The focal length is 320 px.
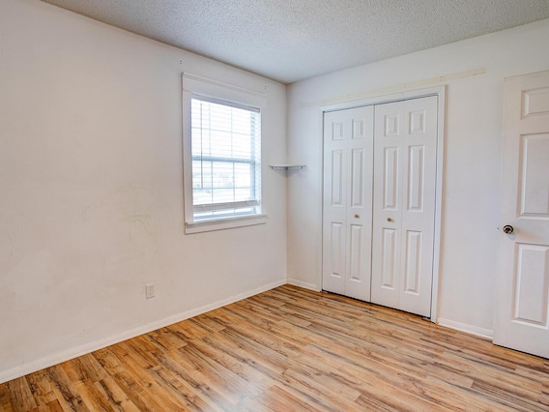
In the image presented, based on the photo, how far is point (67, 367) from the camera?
7.52ft

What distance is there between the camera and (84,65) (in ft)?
7.94

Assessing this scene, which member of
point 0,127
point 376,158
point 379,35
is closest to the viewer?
point 0,127

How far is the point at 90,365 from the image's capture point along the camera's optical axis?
2.32 metres

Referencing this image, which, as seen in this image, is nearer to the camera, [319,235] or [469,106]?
[469,106]

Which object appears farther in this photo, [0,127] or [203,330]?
[203,330]

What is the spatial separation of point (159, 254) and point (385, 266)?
2179mm

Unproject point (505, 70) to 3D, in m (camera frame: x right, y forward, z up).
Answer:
(1.82, 2.50, 1.07)

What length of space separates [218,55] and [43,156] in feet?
5.65

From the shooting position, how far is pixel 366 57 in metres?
3.10

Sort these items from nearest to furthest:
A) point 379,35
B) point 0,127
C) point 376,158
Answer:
point 0,127
point 379,35
point 376,158

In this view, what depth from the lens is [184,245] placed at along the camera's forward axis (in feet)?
10.1

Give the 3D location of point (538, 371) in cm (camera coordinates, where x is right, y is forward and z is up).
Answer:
(179, 213, -112)

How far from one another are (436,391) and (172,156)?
8.74 ft

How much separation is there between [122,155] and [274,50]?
160cm

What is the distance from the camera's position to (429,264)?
9.76 feet

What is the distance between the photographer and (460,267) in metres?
2.79

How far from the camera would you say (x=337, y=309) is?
3.27 metres

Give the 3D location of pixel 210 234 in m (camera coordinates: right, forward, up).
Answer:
(-0.64, 3.27, -0.28)

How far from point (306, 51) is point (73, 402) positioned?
10.3 feet

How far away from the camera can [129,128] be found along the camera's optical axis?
8.75ft

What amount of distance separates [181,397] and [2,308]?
1.29 metres

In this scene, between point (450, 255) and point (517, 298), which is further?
point (450, 255)
